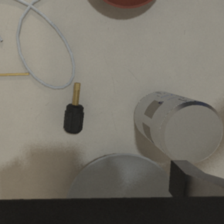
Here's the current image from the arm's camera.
My fingers reach the bowl at x=120, y=178 once I move 8cm right, 12cm down and 24cm forward.
To line up with the can, the gripper must shift right.
The can lies ahead of the gripper tips, along the gripper axis, by 14cm.
Along the tool axis, the screwdriver sits beyond the tool tip by 22cm.
